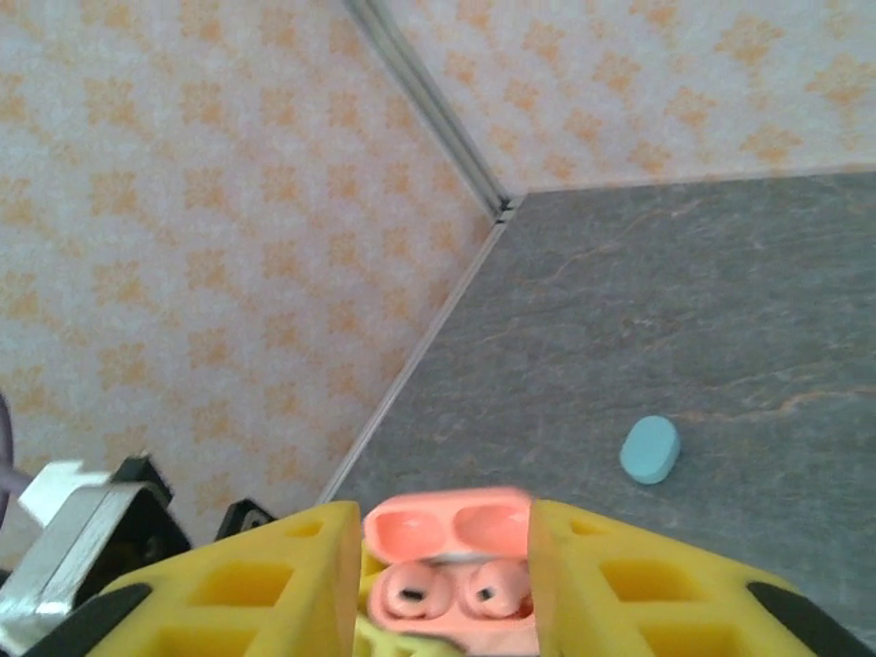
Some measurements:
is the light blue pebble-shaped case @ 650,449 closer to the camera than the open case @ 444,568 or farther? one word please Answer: farther
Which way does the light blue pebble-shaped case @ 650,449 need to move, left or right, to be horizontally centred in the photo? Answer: left
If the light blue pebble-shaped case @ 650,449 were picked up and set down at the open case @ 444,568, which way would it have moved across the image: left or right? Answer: left
